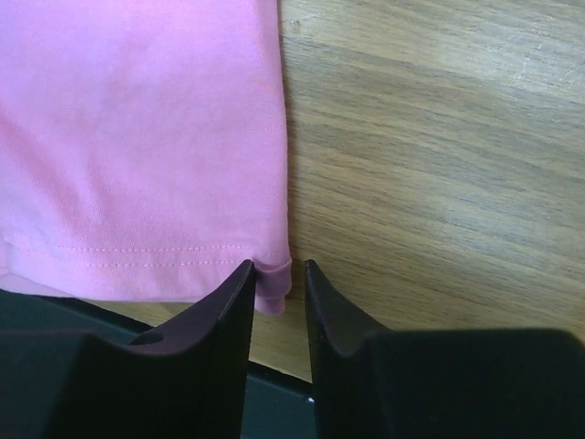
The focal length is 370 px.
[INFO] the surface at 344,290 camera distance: 16 centimeters
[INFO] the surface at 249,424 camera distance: 19 centimeters
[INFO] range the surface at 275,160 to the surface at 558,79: 10 centimeters
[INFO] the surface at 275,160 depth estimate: 14 centimeters
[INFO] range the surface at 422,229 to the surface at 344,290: 4 centimeters
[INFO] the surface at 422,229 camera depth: 14 centimeters
